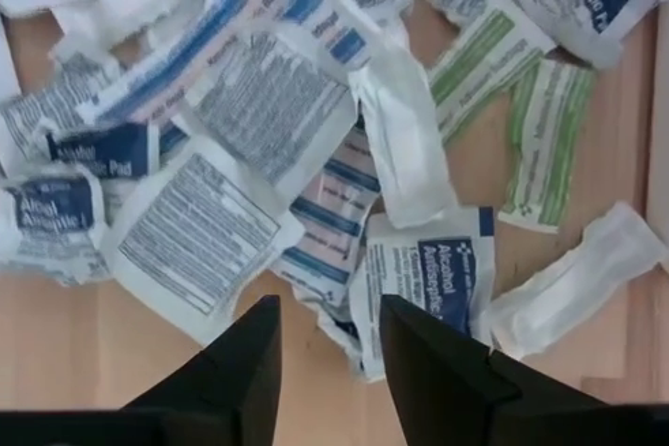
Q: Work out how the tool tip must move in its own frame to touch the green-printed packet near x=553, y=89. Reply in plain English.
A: In the end effector's own frame, reaching the green-printed packet near x=553, y=89 takes a move of 7.0 centimeters to the right, 5.3 centimeters up and 5.2 centimeters forward.
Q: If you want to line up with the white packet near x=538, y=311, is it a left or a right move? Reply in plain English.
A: Easy: right.
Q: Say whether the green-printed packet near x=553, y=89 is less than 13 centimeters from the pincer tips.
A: yes
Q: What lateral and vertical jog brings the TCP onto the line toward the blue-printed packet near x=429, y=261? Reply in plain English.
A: Move 3.1 centimeters to the right and 0.0 centimeters up.
